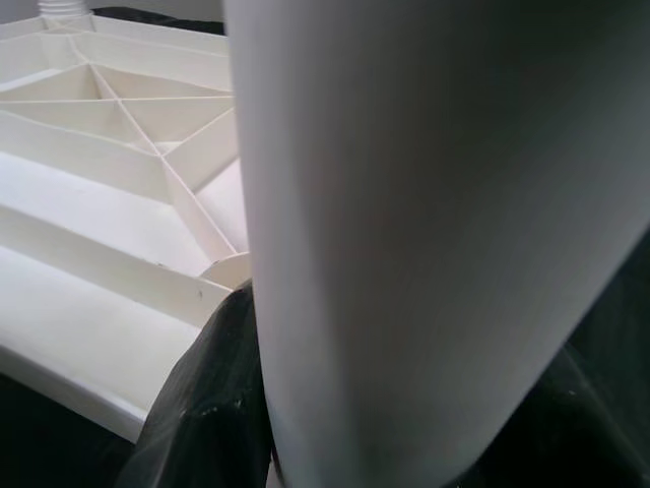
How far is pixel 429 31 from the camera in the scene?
40mm

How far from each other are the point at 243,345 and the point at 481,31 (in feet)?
0.17

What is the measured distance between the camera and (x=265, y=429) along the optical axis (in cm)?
6.2

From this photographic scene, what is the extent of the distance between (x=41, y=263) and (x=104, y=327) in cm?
5.2

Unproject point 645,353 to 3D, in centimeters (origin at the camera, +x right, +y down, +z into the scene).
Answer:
(13.8, 4.9, 17.6)

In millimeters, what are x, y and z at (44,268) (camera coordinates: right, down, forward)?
(-117, 13, 172)

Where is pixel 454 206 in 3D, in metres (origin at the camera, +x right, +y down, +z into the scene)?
(0.015, -0.004, 0.047)

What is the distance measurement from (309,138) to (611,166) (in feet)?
0.11

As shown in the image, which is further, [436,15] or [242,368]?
[242,368]

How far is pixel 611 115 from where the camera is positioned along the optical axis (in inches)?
1.66

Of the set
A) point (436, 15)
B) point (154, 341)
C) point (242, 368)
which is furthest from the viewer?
point (154, 341)

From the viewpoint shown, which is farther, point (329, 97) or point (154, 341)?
point (154, 341)

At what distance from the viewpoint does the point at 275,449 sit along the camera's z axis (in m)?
0.07

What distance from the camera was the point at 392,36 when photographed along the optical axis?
0.133 ft

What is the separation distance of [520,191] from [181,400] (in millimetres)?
51

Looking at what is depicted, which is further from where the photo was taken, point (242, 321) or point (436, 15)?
point (242, 321)

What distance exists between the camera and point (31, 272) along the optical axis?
6.72 inches

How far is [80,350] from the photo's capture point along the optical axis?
139 mm

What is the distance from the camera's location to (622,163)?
4.5 centimetres

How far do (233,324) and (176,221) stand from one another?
0.506 feet

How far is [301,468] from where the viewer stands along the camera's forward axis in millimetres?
62

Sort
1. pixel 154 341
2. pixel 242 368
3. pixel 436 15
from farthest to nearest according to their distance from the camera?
pixel 154 341, pixel 242 368, pixel 436 15

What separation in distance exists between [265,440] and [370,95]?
5.1 centimetres
